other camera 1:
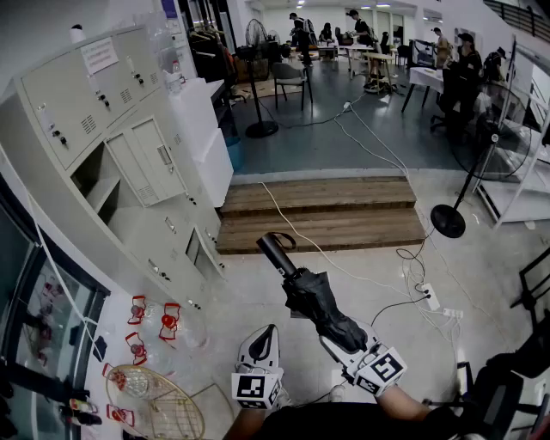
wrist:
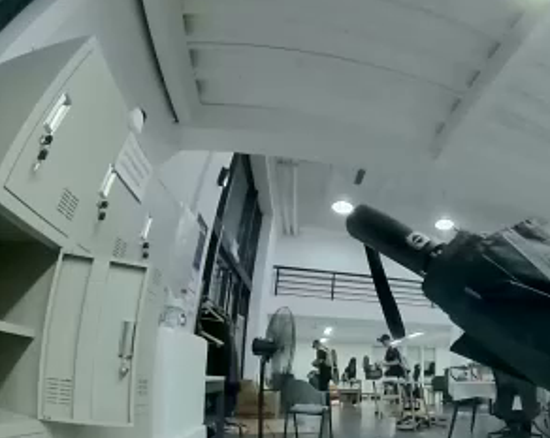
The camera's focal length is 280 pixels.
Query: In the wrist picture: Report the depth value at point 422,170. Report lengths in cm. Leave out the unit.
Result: 211
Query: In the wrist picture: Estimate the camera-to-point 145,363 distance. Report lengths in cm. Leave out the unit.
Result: 113
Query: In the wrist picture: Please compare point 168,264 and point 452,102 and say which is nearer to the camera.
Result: point 168,264
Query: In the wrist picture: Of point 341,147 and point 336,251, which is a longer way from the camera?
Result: point 336,251
